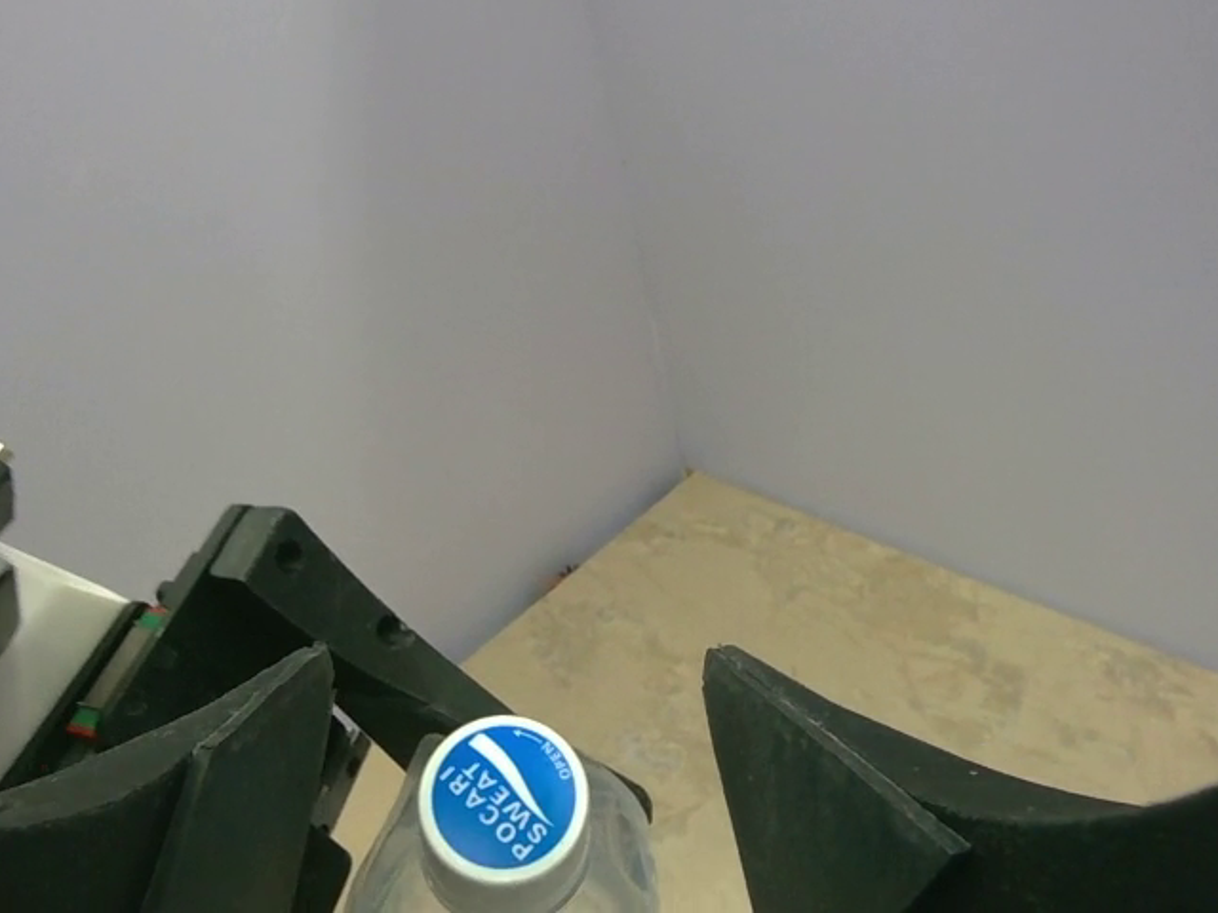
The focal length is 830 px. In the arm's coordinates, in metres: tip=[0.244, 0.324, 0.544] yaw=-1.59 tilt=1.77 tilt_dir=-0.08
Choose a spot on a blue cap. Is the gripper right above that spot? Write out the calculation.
Blue cap: pixel (503, 809)
Where the gripper would land: (593, 859)
Error right in the image ≈ -0.006 m
Error up in the image ≈ -0.020 m (measured parallel to the ground, though from here the point appears above the landing spot)
Image right, in the arm's axes = (cos(yaw), sin(yaw)) = (cos(-1.59), sin(-1.59)) = (-0.019, -1.000)
Image up, in the arm's axes = (-sin(yaw), cos(yaw)) = (1.000, -0.019)
Move = error right × image right + error up × image up = -0.006 × (-0.019, -1.000) + (-0.020) × (1.000, -0.019) = (-0.020, 0.006) m
Goal = tip + move = (0.244, 0.324) + (-0.020, 0.006) = (0.224, 0.330) m
Distance to move = √((-0.020)² + 0.006²) = 0.021 m
Lined up (within 0.02 m)? 0.021 ≥ 0.02, so no
